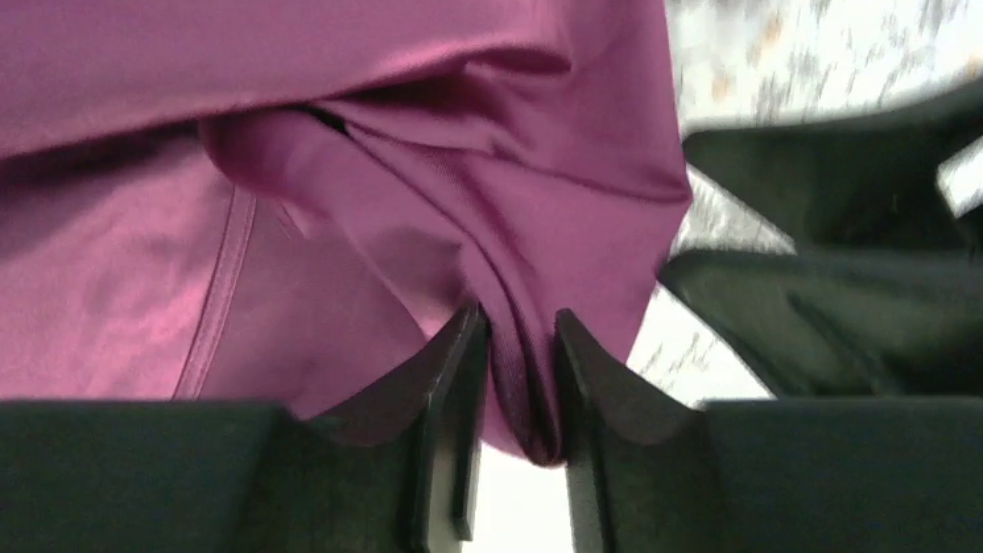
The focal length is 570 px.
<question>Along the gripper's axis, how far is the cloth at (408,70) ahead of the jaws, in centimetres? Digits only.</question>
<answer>8.8</answer>
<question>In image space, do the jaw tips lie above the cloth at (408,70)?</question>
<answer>no</answer>
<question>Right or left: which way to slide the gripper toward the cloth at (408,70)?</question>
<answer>left</answer>
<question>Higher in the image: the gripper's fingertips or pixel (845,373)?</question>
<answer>the gripper's fingertips</answer>
